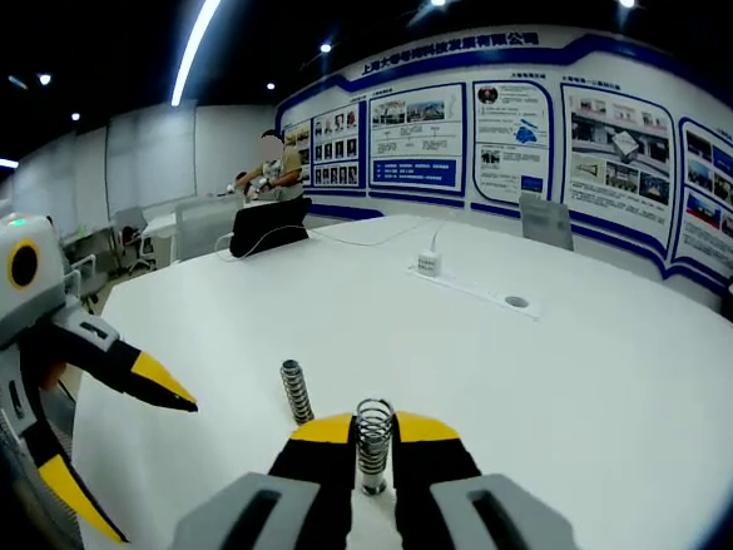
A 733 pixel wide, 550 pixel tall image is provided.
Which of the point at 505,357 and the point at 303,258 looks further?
the point at 303,258

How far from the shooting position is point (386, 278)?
0.460m

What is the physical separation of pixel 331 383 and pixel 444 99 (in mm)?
2526

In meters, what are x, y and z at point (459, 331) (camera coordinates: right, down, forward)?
(0.113, 0.068, 0.302)

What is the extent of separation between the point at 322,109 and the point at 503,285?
3.683m

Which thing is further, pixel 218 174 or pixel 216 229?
pixel 218 174

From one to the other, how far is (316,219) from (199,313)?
3805 millimetres

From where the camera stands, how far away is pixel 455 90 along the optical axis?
182.5 centimetres

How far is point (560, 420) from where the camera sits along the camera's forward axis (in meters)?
0.156

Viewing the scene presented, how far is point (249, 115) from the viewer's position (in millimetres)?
3865

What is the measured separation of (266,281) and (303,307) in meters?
0.139

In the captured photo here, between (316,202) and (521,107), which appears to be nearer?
(521,107)

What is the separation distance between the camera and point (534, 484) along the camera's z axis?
109 millimetres

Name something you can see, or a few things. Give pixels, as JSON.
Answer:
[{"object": "coiled wire spring", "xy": [375, 434]}]

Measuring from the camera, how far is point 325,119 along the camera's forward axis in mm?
3156

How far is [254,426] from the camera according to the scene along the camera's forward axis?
0.171 meters

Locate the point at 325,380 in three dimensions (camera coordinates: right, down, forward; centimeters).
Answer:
(-3.9, 9.7, 22.8)

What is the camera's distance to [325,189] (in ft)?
11.727
